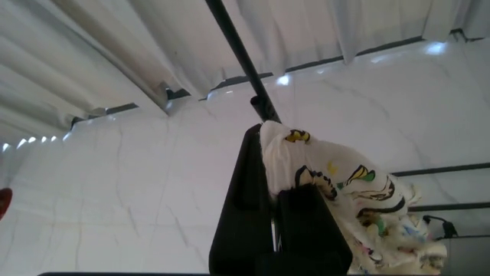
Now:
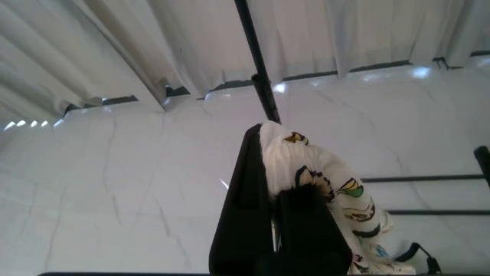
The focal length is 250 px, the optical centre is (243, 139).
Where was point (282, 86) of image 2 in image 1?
[286, 77]
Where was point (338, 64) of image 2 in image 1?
[343, 49]
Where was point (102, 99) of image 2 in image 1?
[105, 109]
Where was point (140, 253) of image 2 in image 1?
[161, 264]
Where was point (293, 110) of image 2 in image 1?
[299, 103]
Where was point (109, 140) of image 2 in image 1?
[117, 150]
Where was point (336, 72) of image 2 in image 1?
[342, 57]
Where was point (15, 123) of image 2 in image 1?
[26, 140]
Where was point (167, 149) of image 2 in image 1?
[175, 155]
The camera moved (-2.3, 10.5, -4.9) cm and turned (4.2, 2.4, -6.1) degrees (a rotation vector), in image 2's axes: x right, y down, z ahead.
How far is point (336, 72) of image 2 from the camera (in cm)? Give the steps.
In image 1: (342, 57)
Lens distortion: small
With the camera's turn undone = (342, 57) rotated by (-4.2, -2.4, 6.1) degrees = (335, 88)
Disparity in y = 88 − 72 = 16 px
Pixels from centre = 88 − 139 = -51 px
Depth = (focal length × move down − pixels from centre × move ahead) / disparity = (250 × 10.5 − (-51) × (-4.9)) / 16 = (2625 − 249.9) / 16 = 2375.1 / 16 = 148.4 cm
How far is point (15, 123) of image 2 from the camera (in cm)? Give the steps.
In image 1: (26, 140)
Lens distortion: small
With the camera's turn undone = (26, 140) rotated by (-4.2, -2.4, 6.1) degrees = (7, 134)
Disparity in y = 134 − 123 = 11 px
Pixels from centre = 134 − 139 = -5 px
Depth = (focal length × move down − pixels from centre × move ahead) / disparity = (250 × 10.5 − (-5) × (-4.9)) / 11 = (2625 − 24.5) / 11 = 2600.5 / 11 = 236.4 cm
